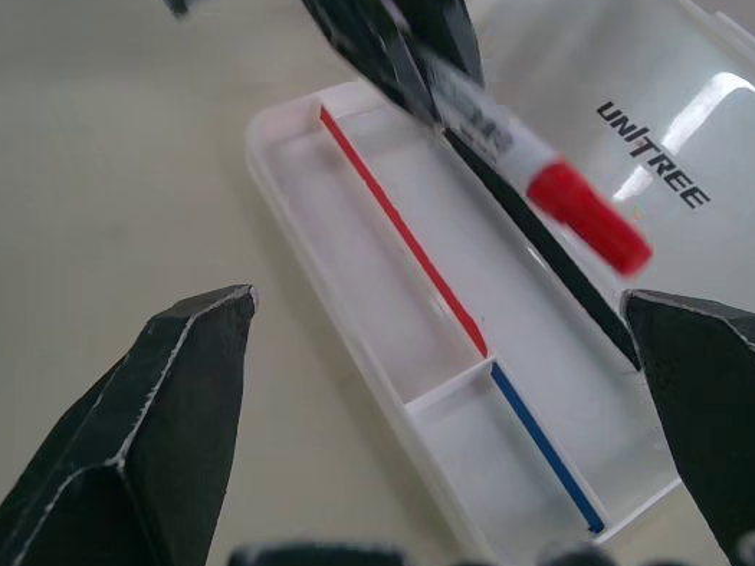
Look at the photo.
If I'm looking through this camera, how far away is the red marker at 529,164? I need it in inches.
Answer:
5.6
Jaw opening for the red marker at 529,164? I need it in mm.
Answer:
13
